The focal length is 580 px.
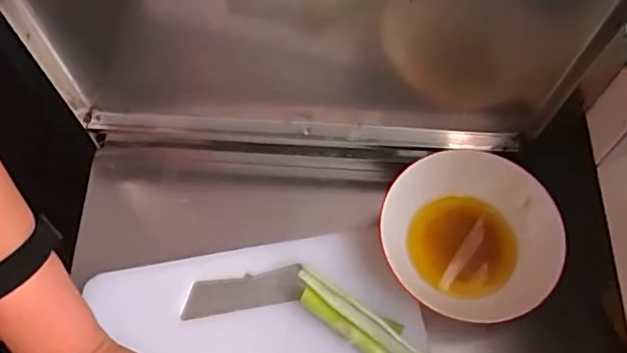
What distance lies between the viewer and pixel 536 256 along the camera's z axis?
51.8cm

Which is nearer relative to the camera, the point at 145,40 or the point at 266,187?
the point at 266,187

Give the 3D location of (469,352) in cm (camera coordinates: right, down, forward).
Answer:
(15.1, 17.0, 56.0)

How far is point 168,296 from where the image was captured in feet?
1.681

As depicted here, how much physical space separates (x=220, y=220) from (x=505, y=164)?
33.6cm

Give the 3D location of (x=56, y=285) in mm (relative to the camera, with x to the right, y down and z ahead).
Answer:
(-179, 76, 399)

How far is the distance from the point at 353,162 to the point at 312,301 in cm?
15.0

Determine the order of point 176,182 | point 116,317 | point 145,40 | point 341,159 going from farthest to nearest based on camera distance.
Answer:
point 145,40, point 176,182, point 341,159, point 116,317

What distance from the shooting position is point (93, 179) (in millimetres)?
604

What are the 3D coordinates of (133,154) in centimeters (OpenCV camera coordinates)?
(-18.2, -2.2, 58.2)

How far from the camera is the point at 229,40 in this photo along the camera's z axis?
0.712m

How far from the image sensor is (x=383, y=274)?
0.539 m

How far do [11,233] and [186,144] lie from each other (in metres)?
0.221

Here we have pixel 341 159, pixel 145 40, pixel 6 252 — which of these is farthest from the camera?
pixel 145 40

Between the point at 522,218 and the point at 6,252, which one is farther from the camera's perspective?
the point at 522,218

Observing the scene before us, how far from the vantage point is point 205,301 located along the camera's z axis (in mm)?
519

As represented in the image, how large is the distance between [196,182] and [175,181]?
0.073 ft

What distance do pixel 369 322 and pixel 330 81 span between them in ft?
1.076

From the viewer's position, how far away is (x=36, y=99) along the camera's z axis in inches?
18.50

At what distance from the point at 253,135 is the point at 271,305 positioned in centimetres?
15.7

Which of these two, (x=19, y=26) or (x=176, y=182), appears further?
(x=176, y=182)

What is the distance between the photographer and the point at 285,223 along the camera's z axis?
670mm

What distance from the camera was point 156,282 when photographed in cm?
51.7
